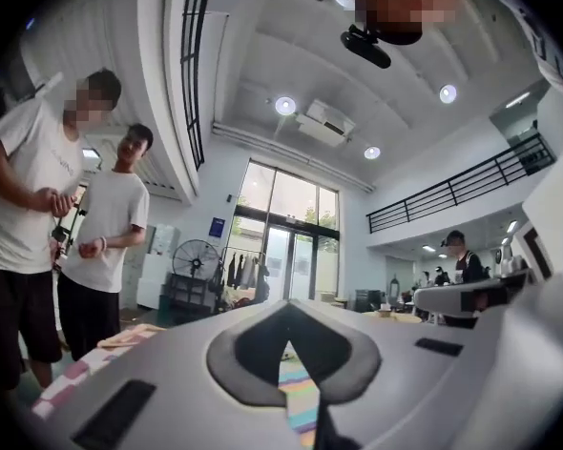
Pixel (x=208, y=235) vs pixel (x=386, y=190): is the first one farther from the camera? Write 1 for yes and 0 for no.
0
Tell me the distance between the camera and pixel (x=198, y=308). Give it in metres.
approximately 2.47 m
Please report the distance between the lens and pixel (x=222, y=135). Give it in metres.
approximately 3.72 m
Please tell me the depth of pixel (x=156, y=228) as seen from the camera. Give it in metres.
approximately 2.46 m
Is pixel (x=378, y=293) less than 6 m away from where the picture was taken? Write 1 for yes and 0 for no.
1
If I'm looking through this camera, how far away is pixel (x=186, y=297), in metres?
approximately 2.51 m
how far away is pixel (x=186, y=297) from pixel (x=198, y=308)
Give it in metres.
approximately 0.35 m
